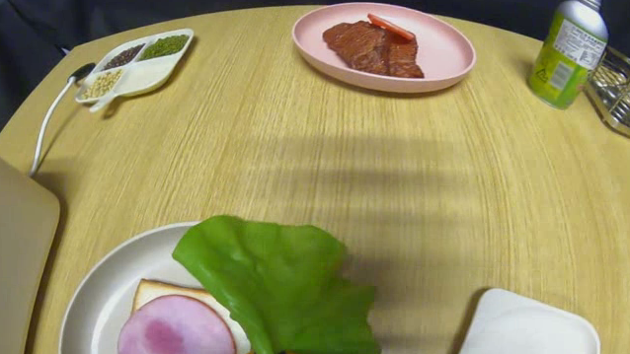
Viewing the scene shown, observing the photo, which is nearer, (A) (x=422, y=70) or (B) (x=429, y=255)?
(B) (x=429, y=255)

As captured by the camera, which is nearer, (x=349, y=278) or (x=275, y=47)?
(x=349, y=278)

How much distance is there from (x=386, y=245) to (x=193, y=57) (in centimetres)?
36.1

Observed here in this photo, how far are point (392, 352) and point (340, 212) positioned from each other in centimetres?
11.8

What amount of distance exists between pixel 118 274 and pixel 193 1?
680 millimetres

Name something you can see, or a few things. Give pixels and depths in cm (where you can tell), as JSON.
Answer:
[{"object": "greens", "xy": [283, 294]}, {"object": "cord", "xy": [51, 111]}, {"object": "bread", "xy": [147, 294], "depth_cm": 17.4}, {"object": "pink plate", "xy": [443, 52], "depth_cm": 34.6}, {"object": "wire basket", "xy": [622, 92]}, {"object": "bottle", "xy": [568, 49]}]

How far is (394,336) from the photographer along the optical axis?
178 millimetres

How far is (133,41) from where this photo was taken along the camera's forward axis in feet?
1.392

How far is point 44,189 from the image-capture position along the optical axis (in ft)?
0.736

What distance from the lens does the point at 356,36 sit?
1.075 ft

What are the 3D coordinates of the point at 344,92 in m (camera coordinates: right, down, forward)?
(0.030, -0.098, 0.314)

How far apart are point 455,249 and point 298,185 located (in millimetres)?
130

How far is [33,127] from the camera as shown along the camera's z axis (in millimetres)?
355

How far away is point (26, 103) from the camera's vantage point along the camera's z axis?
16.40 inches

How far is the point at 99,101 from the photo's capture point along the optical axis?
0.322 m

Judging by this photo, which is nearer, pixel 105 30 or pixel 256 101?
pixel 256 101

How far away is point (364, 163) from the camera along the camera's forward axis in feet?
0.849

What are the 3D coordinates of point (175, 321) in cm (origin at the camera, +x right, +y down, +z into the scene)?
(-8.2, 9.7, 16.0)
